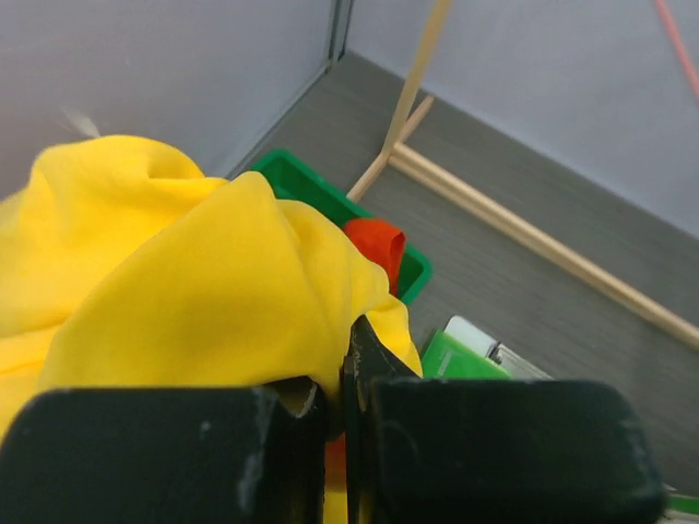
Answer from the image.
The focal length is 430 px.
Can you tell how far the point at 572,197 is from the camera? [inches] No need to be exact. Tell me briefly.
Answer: The estimated depth of the point at 572,197 from the camera is 26 in.
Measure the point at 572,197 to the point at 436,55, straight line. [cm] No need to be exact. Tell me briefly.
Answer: The point at 572,197 and the point at 436,55 sit about 30 cm from each other.
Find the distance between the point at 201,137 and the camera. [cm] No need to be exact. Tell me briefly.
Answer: The estimated depth of the point at 201,137 from the camera is 52 cm.
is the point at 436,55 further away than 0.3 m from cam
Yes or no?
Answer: yes
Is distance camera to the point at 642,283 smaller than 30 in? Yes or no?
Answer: yes
